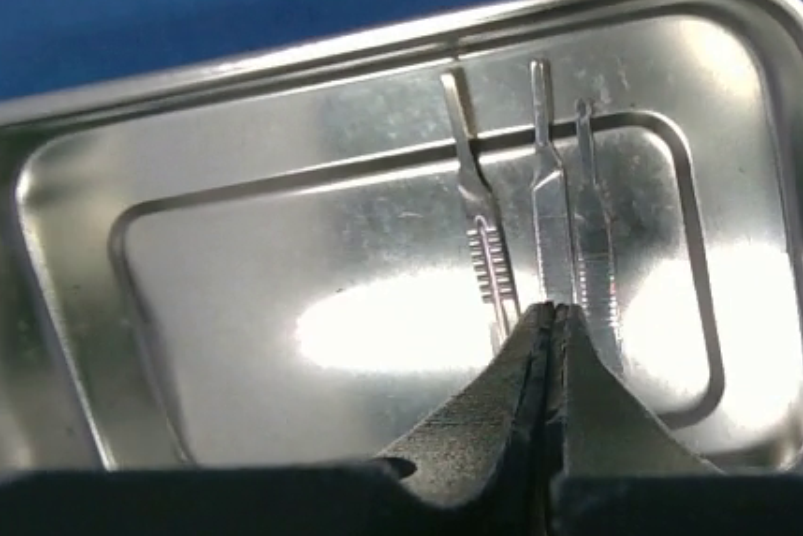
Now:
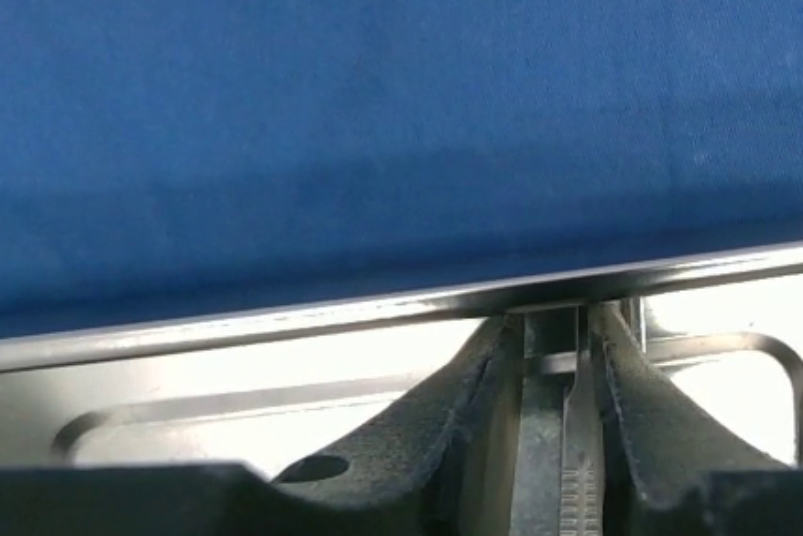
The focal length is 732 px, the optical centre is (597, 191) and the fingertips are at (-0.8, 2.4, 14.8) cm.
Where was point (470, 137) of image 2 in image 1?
out of view
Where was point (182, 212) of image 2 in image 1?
[188, 34]
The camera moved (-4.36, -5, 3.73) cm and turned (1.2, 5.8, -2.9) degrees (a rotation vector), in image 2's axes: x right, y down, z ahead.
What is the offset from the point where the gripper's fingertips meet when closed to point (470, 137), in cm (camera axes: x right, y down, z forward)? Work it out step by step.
In image 1: out of view, so can't triangulate
Depth ~ 15.1 cm
Right of the camera = (x - centre x) * depth / focal length = (470 - 597) * 15.1 / 732 = -2.6 cm
Down from the camera = (y - centre y) * depth / focal length = (137 - 191) * 15.1 / 732 = -1.1 cm
From the fingertips = (right, down, depth) - fingertips = (-2.6, -1.1, 15.1) - (-0.8, 2.4, 14.8) = (-1.8, -3.5, 0.3) cm
Between the fingers? no
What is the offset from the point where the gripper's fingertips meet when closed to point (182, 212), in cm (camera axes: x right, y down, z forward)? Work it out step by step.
In image 1: (188, 34)
Lens distortion: small
Corrected for the turn = (188, 34) rotated by (-1.2, -5.8, 2.9) degrees = (96, 17)
Shift in y = 17 - 212 = -195 px
Pixels from centre = 17 - 191 = -174 px
Depth = (focal length * move down - pixels from centre * move ahead) / shift = (732 * (-5) - (-174) * 3.73) / (-195) = (-3660 - (-649.02)) / (-195) = -3010.98 / (-195) = 15.4 cm
Right of the camera = (x - centre x) * depth / focal length = (182 - 597) * 15.4 / 732 = -8.7 cm
Down from the camera = (y - centre y) * depth / focal length = (212 - 191) * 15.4 / 732 = 0.4 cm
From the fingertips = (right, down, depth) - fingertips = (-8.7, 0.4, 15.4) - (-0.8, 2.4, 14.8) = (-7.9, -2.0, 0.6) cm
Between the fingers? no
